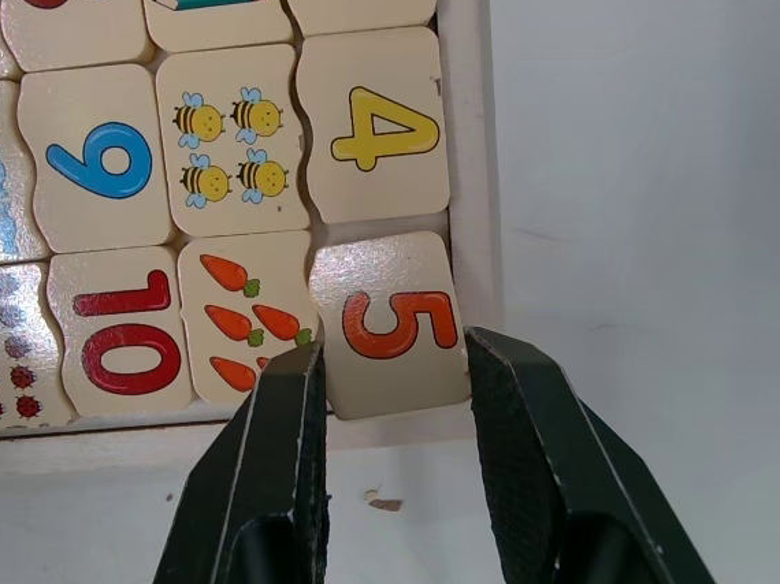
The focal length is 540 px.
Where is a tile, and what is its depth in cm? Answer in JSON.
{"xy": [383, 292], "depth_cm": 10.4}
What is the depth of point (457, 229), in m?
0.11
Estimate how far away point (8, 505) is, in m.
0.13
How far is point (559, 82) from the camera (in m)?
0.11
